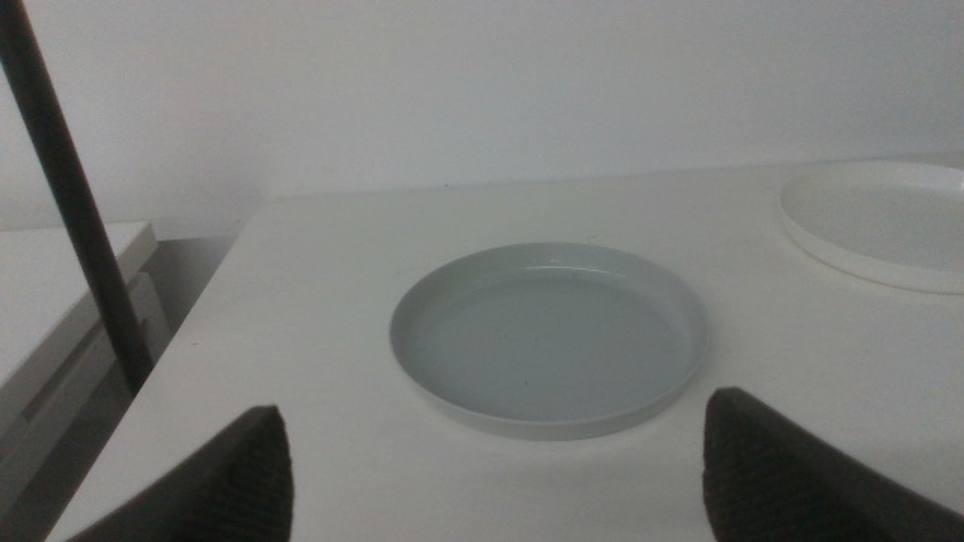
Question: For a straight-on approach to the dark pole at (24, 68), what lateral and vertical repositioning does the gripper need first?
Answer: left 24.6 cm; up 3.7 cm

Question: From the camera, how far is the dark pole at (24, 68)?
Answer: 36.2 cm

